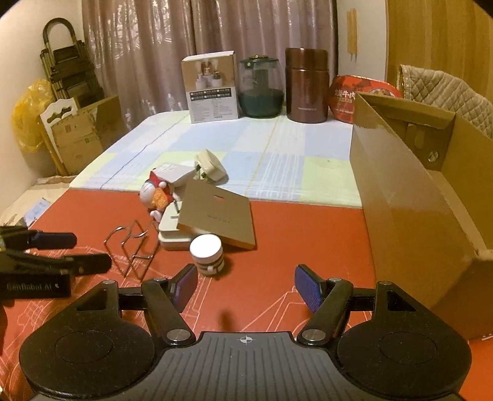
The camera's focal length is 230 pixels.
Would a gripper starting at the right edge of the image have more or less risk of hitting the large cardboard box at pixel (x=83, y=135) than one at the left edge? less
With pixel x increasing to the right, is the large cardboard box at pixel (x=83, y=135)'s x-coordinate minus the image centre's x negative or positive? negative
